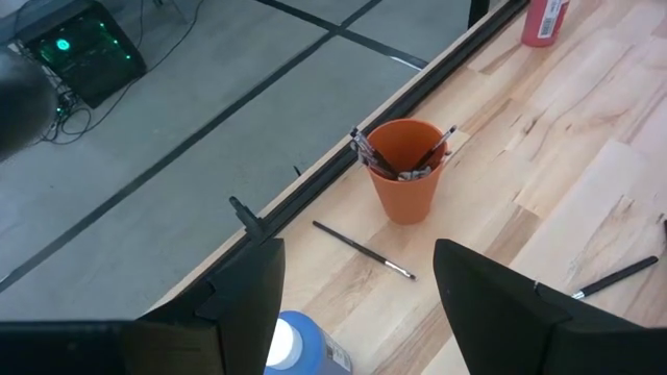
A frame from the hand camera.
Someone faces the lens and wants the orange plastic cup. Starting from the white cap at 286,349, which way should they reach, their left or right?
Left.

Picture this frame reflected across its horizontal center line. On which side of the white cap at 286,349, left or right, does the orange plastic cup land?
Right.

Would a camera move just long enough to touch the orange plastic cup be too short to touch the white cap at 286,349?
No.

